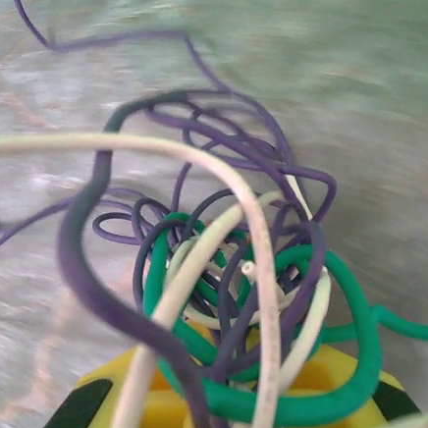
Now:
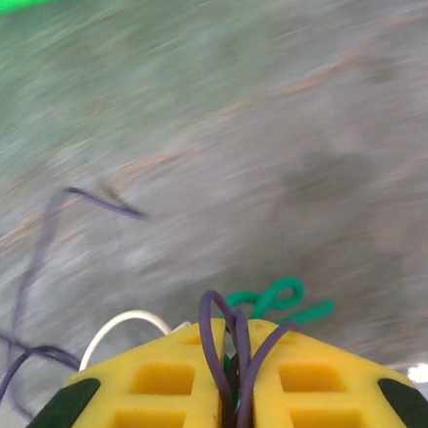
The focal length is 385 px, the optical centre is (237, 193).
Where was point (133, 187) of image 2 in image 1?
out of view
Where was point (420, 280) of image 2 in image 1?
out of view
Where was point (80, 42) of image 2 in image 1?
out of view
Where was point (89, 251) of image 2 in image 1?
out of view
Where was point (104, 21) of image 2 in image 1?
out of view
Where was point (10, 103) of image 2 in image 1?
out of view
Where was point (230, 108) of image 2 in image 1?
out of view
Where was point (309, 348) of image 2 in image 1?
on the gripper
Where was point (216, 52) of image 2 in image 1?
out of view
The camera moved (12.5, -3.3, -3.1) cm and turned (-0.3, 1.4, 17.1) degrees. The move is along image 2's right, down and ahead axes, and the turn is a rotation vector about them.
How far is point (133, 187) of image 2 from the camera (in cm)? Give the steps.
Match in image 1: out of view, so can't triangulate
Estimated depth ≈ 13.2 cm
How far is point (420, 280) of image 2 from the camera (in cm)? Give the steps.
Match in image 1: out of view, so can't triangulate
Estimated depth ≈ 11.2 cm
